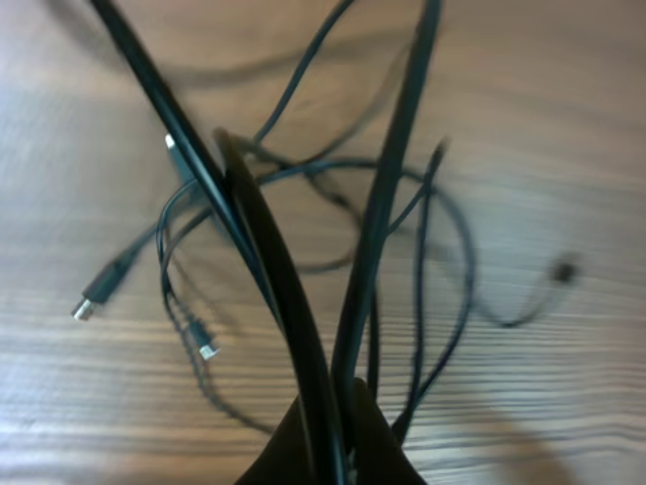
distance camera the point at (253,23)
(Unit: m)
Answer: ~0.268 metres
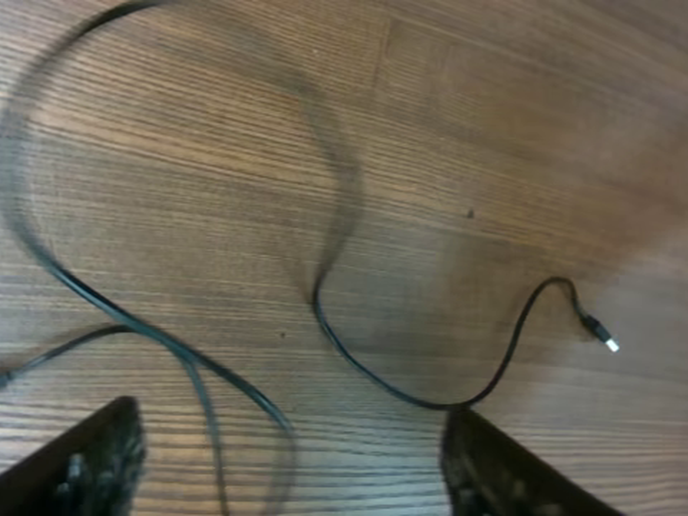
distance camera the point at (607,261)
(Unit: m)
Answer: ~0.349 metres
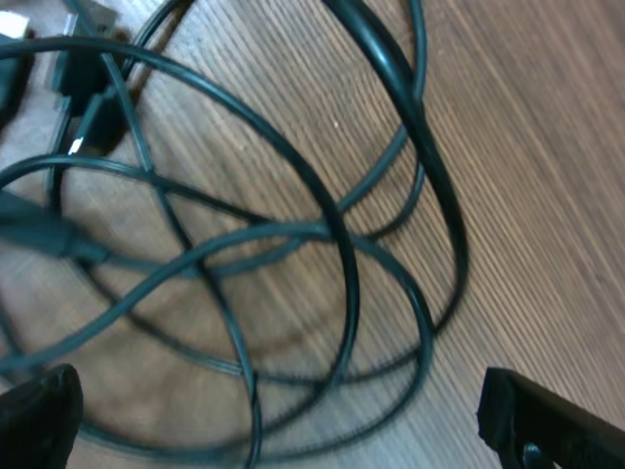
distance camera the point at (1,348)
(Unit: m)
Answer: ~0.135 metres
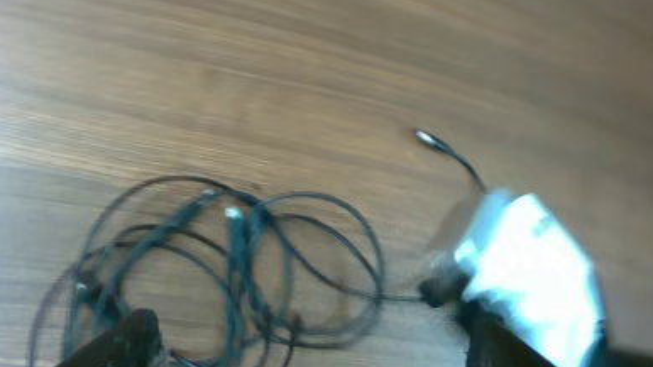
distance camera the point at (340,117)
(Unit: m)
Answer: ~0.449 metres
